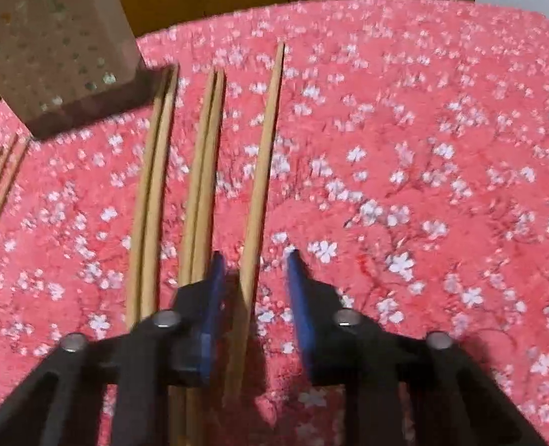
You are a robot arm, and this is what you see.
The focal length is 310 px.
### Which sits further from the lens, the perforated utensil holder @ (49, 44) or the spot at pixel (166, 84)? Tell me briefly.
The spot at pixel (166, 84) is the more distant one.

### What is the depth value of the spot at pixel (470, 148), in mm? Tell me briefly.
The camera is 157 mm from the spot at pixel (470, 148).

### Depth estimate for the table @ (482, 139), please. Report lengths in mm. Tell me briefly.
159 mm.

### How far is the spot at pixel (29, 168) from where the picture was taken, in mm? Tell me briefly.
Estimated at 198 mm.

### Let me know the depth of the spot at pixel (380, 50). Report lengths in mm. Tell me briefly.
The spot at pixel (380, 50) sits about 221 mm away.

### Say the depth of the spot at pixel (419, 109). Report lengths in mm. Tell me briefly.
Close to 179 mm.

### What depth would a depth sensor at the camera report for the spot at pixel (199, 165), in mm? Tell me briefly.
Around 167 mm.

